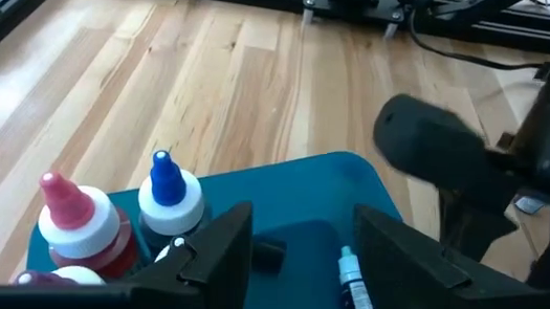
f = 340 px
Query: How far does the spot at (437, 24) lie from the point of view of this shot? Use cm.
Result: 43 centimetres
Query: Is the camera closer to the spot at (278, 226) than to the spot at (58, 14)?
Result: Yep
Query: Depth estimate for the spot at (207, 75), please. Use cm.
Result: 34 centimetres
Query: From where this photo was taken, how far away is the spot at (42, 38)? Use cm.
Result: 36 centimetres
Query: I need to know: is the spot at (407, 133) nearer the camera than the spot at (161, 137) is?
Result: Yep
